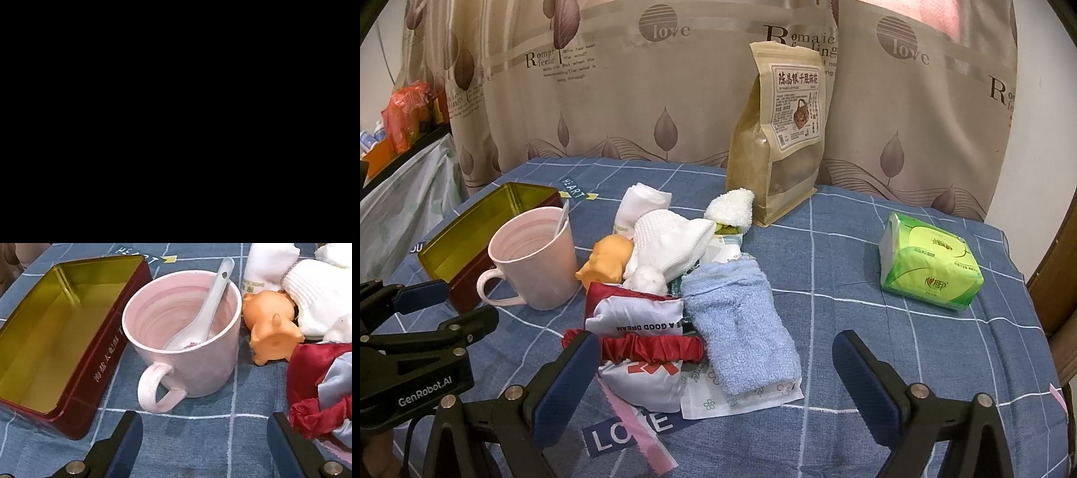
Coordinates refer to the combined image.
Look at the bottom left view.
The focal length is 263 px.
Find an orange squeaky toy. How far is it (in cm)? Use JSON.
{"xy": [273, 327], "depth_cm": 22.0}
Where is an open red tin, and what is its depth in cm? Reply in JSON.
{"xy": [54, 331], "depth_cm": 32.7}
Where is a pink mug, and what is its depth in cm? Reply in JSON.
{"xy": [201, 368], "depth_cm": 19.6}
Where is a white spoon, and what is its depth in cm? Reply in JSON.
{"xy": [208, 301], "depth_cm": 22.7}
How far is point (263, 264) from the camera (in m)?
0.271
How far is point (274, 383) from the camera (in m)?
0.233
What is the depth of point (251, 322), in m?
0.252
